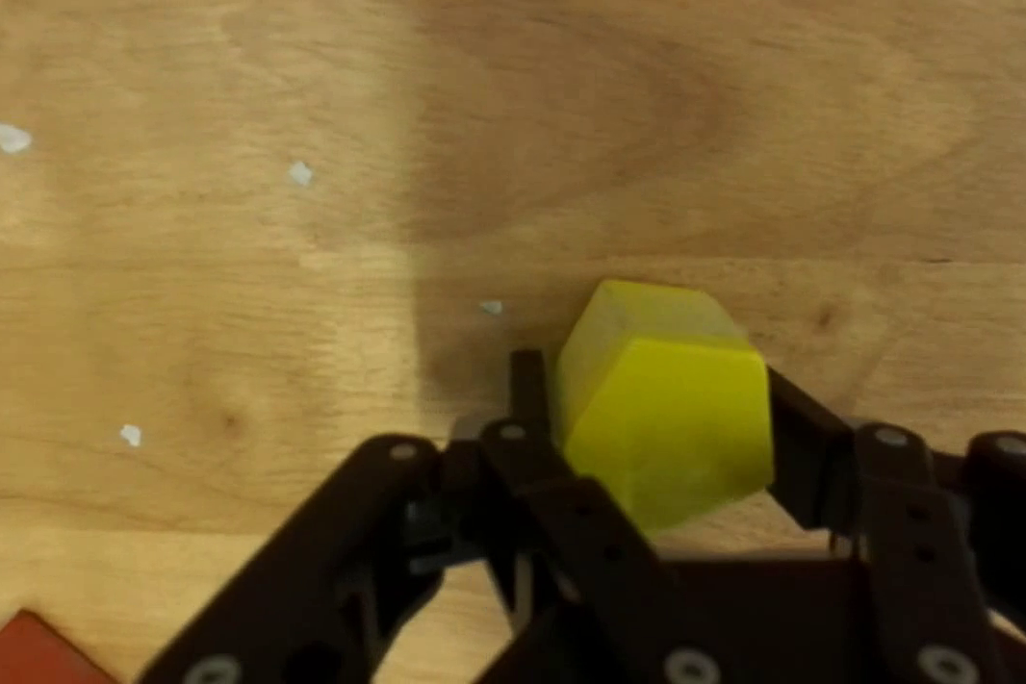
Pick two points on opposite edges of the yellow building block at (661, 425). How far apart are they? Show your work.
Physical size ≈ 5.3 cm
Opposite edges: (652, 284), (668, 529)
Size in the image = √((668 − 652)² + (529 − 284)²) = 246 px
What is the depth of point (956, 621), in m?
0.076
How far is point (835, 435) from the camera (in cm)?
12.7
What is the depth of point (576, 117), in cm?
15.3
